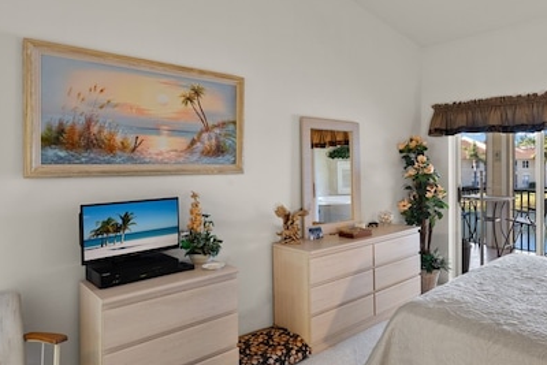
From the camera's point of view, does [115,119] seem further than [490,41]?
No

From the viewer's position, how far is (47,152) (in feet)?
7.37

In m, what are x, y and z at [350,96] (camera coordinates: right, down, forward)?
(0.80, -0.88, 3.77)

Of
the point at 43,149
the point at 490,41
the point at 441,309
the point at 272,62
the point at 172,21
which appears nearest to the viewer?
the point at 441,309

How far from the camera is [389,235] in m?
3.39

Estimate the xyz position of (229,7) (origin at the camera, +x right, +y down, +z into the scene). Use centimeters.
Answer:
(-33, -135, 293)

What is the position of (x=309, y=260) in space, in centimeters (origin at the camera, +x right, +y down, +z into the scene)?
(29, 59, 284)

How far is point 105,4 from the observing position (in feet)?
7.95

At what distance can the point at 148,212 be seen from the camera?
2.46 metres

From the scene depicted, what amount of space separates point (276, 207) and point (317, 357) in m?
1.20

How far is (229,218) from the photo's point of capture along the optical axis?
2.95 meters

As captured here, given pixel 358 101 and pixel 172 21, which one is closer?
pixel 172 21

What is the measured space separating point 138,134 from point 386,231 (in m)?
2.33

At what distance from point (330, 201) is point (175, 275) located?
1.69 m

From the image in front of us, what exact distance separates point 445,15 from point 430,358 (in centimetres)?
337

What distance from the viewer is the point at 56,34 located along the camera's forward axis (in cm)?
227

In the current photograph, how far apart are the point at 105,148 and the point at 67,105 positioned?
0.31 m

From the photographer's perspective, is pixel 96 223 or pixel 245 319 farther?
pixel 245 319

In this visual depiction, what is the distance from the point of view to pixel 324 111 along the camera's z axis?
3558 mm

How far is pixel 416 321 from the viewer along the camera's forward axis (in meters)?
1.70

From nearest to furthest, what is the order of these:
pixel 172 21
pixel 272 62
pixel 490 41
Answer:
pixel 172 21, pixel 272 62, pixel 490 41

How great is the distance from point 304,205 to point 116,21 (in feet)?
6.44

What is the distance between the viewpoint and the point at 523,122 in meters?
3.47
